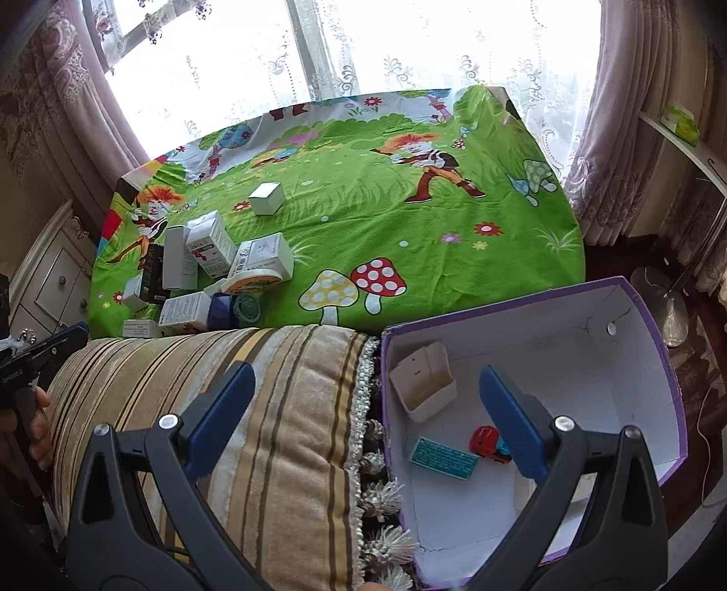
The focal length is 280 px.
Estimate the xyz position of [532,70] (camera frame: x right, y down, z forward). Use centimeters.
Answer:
(49.7, -64.0, 54.9)

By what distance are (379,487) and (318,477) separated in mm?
57

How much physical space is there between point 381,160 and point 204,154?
0.523 metres

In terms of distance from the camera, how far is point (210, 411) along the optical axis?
7.3 centimetres

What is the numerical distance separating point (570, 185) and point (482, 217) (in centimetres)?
82.5

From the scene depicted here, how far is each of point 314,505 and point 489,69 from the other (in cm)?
94.3

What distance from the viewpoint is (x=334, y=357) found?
8.61 inches

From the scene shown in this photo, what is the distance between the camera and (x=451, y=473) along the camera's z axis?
22.6 cm

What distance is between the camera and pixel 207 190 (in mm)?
543

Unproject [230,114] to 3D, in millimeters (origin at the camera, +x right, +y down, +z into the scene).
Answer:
(-430, -524, 679)

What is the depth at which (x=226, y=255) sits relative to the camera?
0.329m

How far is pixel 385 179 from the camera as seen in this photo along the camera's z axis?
0.422 m

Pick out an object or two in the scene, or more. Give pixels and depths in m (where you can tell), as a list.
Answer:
- toy car [489, 443]: 0.236 m
- purple box [636, 318]

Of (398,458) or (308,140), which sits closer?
(398,458)

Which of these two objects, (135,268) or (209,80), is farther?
(209,80)

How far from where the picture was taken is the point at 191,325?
0.854 ft

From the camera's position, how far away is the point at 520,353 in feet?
1.039

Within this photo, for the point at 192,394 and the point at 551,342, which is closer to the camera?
the point at 192,394
